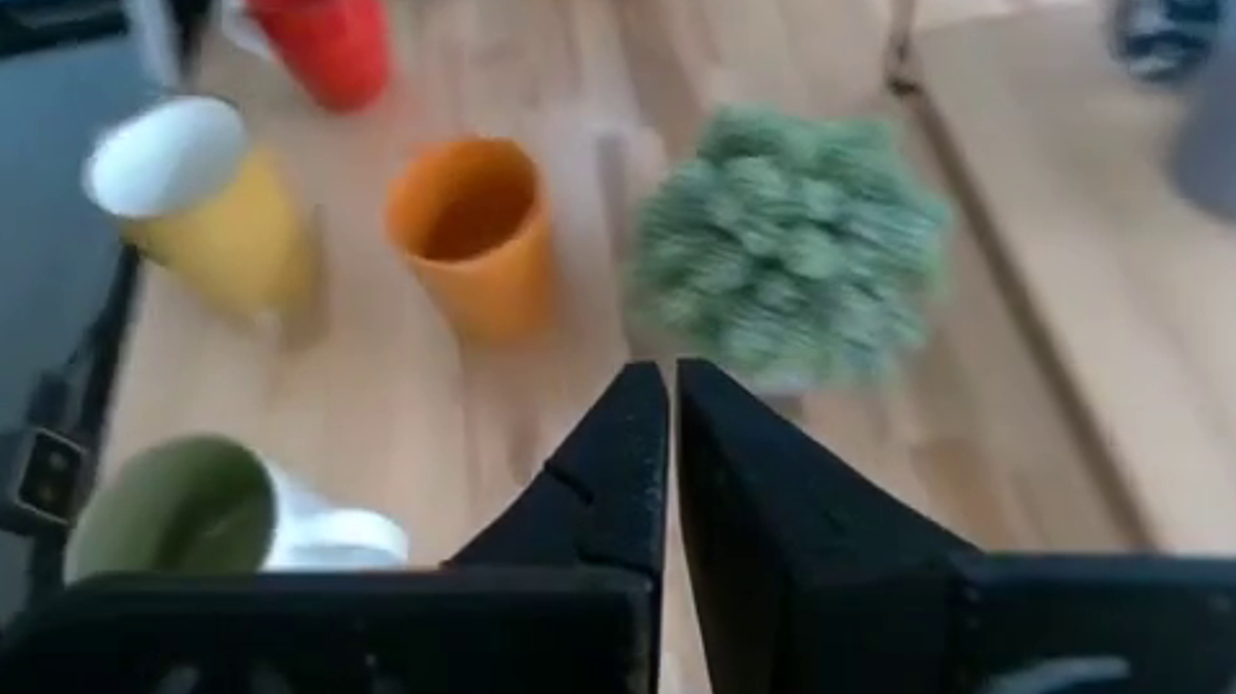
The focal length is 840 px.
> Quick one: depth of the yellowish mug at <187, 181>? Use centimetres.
47.0
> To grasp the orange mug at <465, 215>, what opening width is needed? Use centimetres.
8.5
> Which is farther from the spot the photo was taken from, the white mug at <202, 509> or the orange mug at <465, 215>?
orange mug
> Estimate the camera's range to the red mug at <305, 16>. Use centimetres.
53.9
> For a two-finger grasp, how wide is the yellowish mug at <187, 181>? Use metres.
0.085
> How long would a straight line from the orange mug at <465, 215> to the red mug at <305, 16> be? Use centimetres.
18.1
